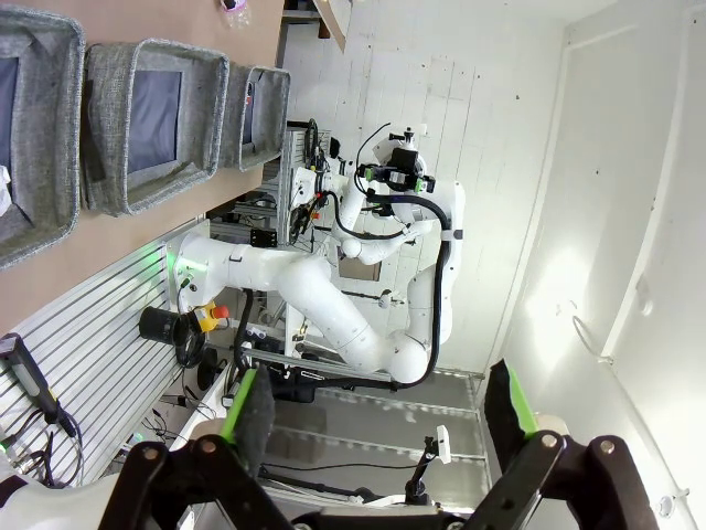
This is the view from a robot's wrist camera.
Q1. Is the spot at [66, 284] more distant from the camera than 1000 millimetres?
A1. No

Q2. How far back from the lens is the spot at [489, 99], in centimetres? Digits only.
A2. 342.8

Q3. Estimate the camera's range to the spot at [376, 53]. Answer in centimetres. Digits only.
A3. 337.8

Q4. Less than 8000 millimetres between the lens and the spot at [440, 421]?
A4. Yes

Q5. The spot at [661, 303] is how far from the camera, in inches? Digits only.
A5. 63.2

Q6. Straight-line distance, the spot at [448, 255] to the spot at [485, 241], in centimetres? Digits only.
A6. 307.6

